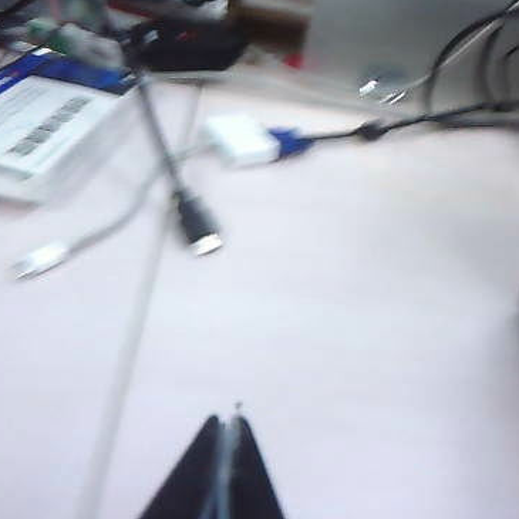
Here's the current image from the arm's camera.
Fingertips to the HDMI plug @ (199, 229): how far?
Around 30.1 cm, I'd say.
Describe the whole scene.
A blurry view looks over a pale tabletop with several cables on it, including a black one ending in a metal-tipped plug and a white adapter joined to a blue connector. A white and blue item with dark printed marks is at the upper left, and more dark cables and clutter are along the back. The black gripper tips point in from the bottom.
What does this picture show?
It shows a robot gripper over a light-coloured table with cables, connectors and other clutter toward the back.
Please report the left/right offset of the spot @ (14, 122) from the gripper.
I'd say 18.1 cm left.
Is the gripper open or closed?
The gripper looks closed, or very nearly so, with its tips close together.
